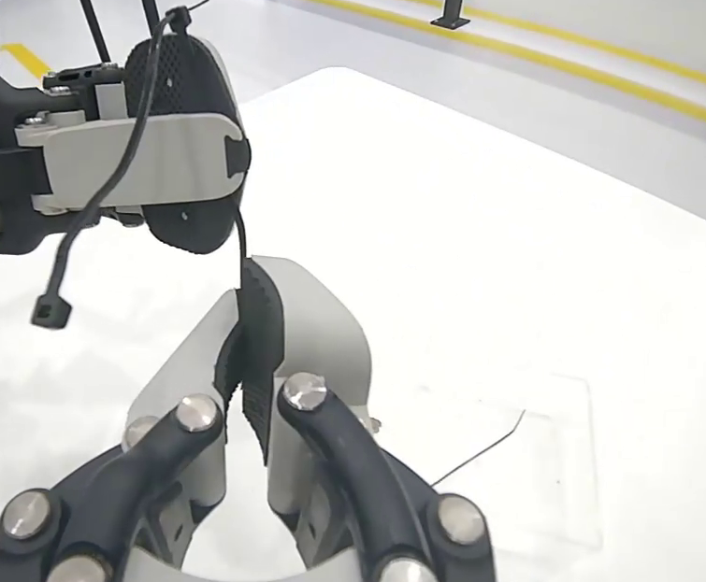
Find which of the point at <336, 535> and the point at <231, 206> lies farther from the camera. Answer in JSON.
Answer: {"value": "point at <231, 206>"}
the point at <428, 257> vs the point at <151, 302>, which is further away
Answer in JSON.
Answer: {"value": "point at <428, 257>"}
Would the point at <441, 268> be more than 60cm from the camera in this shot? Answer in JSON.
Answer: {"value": false}
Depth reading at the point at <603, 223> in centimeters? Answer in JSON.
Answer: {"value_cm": 43.2}
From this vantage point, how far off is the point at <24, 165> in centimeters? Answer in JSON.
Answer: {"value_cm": 9.3}
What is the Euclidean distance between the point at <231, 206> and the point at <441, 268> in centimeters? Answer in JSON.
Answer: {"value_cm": 29.2}
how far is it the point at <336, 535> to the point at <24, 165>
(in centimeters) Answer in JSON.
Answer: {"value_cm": 10.1}
